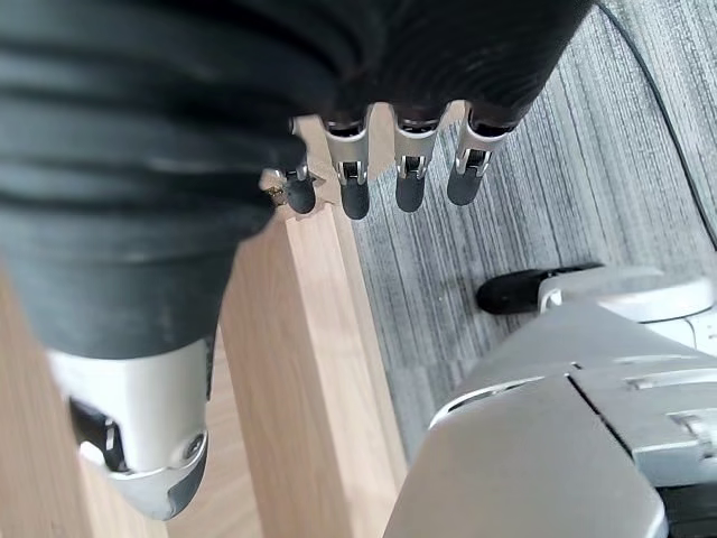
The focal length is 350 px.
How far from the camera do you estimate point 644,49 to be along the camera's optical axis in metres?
0.491

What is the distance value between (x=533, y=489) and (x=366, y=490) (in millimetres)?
634

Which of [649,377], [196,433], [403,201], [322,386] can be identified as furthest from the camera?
[322,386]

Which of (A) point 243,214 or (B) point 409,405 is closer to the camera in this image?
(A) point 243,214

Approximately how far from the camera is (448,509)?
0.079 metres

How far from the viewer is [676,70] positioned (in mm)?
476

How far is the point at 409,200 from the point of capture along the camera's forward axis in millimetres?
186

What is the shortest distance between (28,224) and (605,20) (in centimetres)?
74.8

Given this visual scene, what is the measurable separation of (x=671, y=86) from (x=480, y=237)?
0.320 metres

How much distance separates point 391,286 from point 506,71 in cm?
61.3

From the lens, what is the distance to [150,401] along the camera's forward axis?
2.37 inches

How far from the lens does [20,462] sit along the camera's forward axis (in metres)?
0.402

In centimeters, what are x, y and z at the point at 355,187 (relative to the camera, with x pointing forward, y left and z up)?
(16.0, -0.7, 4.5)

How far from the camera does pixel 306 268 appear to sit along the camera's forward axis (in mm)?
677

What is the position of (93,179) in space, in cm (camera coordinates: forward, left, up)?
(4.3, 3.0, 1.3)

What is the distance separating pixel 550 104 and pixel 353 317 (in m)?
0.466

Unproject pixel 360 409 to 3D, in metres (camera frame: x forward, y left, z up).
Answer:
(0.625, -0.034, -0.221)

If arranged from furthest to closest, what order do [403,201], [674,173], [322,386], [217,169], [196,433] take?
[322,386]
[674,173]
[403,201]
[196,433]
[217,169]

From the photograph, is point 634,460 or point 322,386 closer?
point 634,460

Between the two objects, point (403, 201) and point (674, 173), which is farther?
point (674, 173)

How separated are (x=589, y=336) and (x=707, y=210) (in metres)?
0.505

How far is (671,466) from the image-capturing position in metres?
0.062

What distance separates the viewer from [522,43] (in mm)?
63
